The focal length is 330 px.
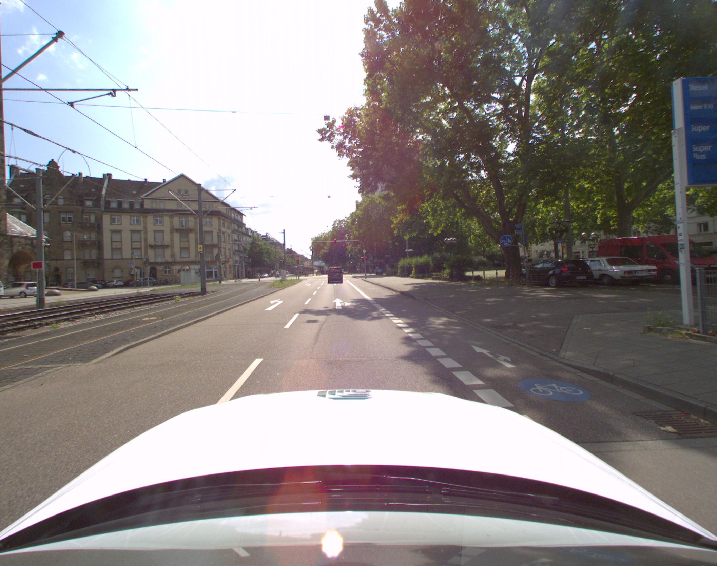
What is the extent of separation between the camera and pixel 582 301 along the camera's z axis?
37.2 ft

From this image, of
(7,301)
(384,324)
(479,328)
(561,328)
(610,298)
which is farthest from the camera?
(7,301)

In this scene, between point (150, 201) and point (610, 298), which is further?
point (150, 201)

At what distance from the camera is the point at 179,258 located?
70.1m

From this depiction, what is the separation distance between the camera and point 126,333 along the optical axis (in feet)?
25.9

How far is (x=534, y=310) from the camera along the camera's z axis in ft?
31.6

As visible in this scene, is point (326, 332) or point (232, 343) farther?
point (326, 332)

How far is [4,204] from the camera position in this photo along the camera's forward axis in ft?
111

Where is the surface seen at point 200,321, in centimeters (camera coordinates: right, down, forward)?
(-483, 113, 981)

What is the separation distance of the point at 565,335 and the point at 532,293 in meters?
8.80

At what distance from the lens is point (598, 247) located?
822 inches

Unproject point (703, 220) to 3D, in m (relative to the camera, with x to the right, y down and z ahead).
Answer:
(56.92, -10.37, 57.72)

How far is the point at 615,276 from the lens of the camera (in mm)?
16591

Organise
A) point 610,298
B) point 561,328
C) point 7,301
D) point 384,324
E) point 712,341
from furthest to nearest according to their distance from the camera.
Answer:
1. point 7,301
2. point 610,298
3. point 384,324
4. point 561,328
5. point 712,341

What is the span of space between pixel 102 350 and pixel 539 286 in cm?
1831

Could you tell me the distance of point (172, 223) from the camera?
228ft

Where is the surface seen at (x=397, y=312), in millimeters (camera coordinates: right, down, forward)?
(1264, 980, 11280)

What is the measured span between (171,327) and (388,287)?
1848cm

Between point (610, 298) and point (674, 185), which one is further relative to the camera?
point (610, 298)

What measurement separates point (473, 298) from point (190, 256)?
71.4m

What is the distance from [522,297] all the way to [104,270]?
76.7 metres

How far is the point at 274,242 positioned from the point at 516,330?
4337cm

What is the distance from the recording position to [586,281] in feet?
53.4
